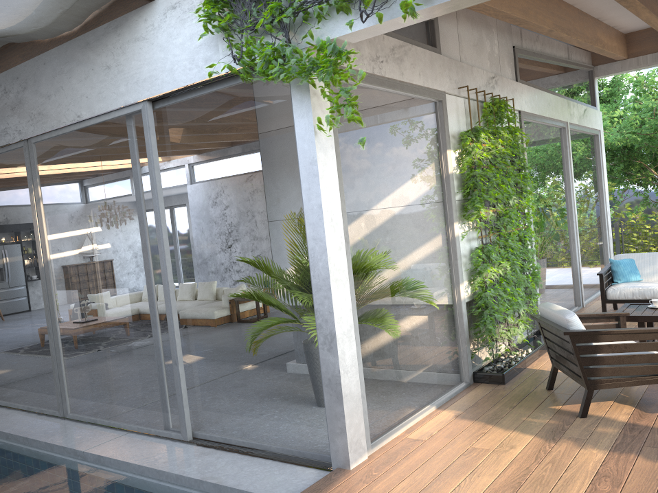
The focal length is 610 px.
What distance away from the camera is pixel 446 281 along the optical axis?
534 cm

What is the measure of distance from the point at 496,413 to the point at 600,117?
7.32 m

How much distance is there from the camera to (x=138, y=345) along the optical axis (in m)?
5.16

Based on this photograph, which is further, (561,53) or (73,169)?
(561,53)

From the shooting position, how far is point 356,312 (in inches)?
162

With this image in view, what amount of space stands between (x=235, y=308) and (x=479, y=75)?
11.3 ft

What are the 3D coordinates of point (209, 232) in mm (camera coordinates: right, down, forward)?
(-910, -107, 4637)

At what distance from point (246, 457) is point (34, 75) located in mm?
3964

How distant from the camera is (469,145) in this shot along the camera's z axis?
17.9ft

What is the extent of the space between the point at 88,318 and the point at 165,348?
1064 mm

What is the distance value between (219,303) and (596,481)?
9.18 ft

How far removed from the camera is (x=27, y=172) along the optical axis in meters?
5.92

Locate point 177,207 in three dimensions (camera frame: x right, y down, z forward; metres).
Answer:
(-1.19, -0.31, 4.82)

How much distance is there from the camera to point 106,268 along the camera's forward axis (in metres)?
5.32

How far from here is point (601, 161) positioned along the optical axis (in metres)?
10.2

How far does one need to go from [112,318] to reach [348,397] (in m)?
2.47

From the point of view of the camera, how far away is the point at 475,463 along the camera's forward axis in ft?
12.6

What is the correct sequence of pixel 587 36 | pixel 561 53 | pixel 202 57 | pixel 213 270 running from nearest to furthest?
pixel 202 57, pixel 213 270, pixel 587 36, pixel 561 53

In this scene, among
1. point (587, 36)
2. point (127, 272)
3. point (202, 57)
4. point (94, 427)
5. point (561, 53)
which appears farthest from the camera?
point (561, 53)

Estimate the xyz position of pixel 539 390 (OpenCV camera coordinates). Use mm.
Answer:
(1788, 1222, 5141)

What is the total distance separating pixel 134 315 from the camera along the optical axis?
5.15m

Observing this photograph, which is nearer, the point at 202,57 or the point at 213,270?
the point at 202,57
